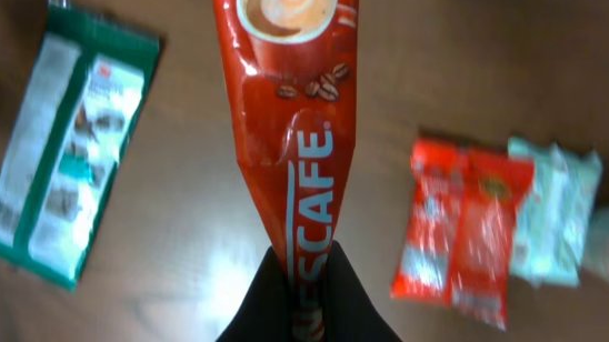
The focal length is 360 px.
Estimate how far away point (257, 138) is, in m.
0.073
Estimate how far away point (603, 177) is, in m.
0.358
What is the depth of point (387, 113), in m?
0.377
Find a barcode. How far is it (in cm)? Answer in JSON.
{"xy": [5, 215], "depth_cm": 40.8}
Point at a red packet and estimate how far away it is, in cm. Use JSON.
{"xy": [473, 182], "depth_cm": 34.3}
